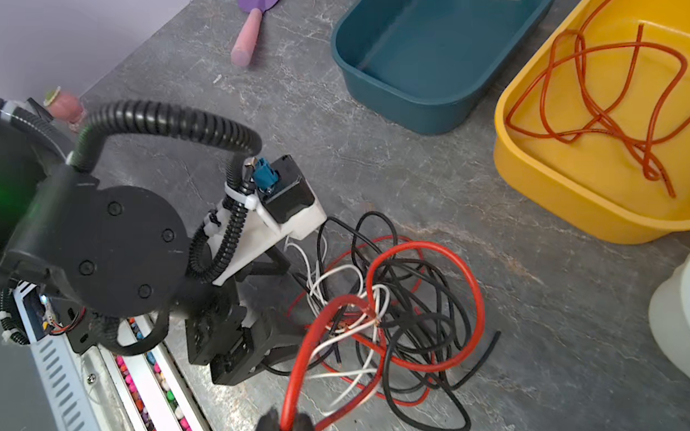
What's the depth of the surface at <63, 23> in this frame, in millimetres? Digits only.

495

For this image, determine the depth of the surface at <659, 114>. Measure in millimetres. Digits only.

395

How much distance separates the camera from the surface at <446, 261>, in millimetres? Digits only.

365

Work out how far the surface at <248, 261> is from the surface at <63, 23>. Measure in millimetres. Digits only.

519

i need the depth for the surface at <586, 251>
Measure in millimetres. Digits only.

357

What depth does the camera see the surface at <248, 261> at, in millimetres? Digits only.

251

